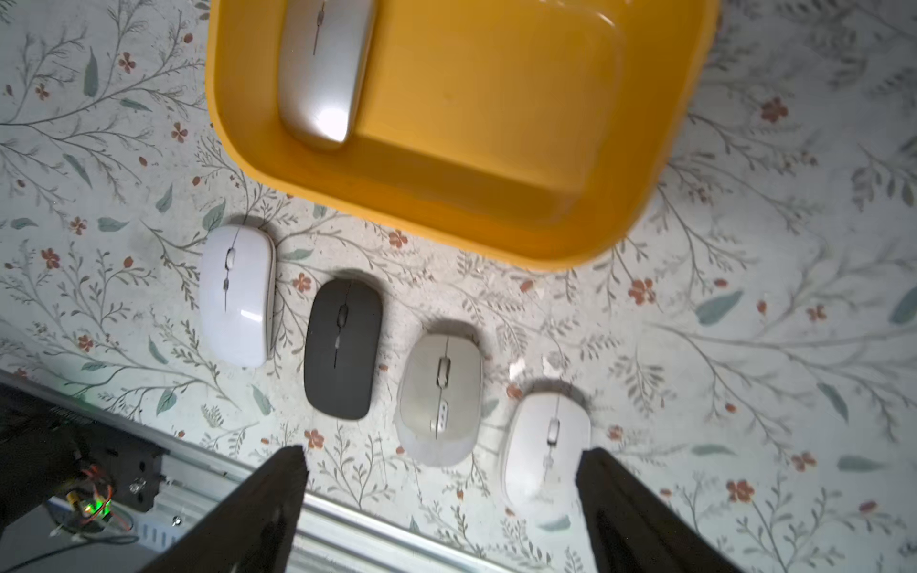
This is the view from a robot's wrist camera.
How long is the white mouse at pixel 237,259 please? Report lengths in millimeters.
108

Exceeds 20 millimetres in width: the black mouse at pixel 345,321?
Yes.

What's the z-distance of the black mouse at pixel 345,321 from the camera? Report lengths in millimeters.
245

